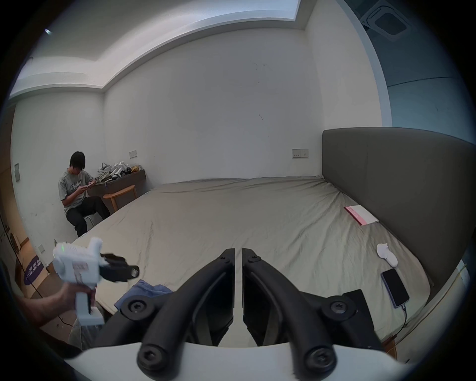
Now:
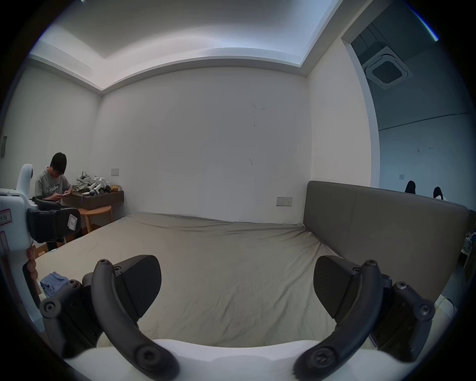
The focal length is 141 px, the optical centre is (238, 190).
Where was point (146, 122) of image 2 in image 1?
[153, 102]
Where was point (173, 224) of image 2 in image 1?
[194, 188]
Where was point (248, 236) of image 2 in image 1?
[266, 189]
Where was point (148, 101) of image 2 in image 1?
[150, 83]
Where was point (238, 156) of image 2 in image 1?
[247, 113]
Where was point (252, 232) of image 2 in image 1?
[270, 185]
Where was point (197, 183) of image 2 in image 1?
[212, 146]
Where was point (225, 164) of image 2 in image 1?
[236, 123]
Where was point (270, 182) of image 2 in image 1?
[283, 135]
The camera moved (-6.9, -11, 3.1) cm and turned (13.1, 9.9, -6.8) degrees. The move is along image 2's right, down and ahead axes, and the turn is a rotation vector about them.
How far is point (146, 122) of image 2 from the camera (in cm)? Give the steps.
Match in image 1: (153, 102)
Lens distortion: too large to triangulate
Depth by eye ≈ 135.7 cm
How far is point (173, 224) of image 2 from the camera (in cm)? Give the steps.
Match in image 1: (194, 188)
Lens distortion: too large to triangulate
Depth by eye ≈ 122.4 cm
